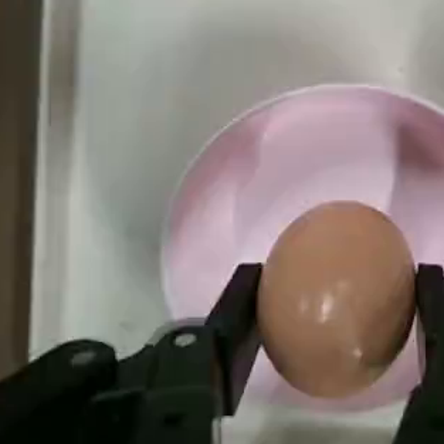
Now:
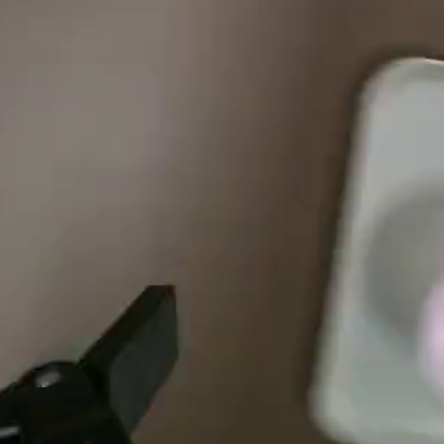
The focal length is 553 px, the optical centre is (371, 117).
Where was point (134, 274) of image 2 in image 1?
out of view
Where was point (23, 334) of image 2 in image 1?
out of view
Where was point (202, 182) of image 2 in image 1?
out of view
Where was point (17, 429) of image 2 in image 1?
on the gripper
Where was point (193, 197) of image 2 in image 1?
out of view
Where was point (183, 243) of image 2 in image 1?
out of view
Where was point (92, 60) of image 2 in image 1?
out of view
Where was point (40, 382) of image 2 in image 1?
on the gripper
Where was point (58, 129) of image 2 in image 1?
out of view
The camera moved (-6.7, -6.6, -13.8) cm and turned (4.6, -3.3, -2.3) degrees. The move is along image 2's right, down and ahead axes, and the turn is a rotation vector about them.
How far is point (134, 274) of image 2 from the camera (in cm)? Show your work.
In image 1: out of view, so can't triangulate
Depth by eye ≈ 34.9 cm
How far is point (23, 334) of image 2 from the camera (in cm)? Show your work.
In image 1: out of view, so can't triangulate
Depth by eye ≈ 35.0 cm
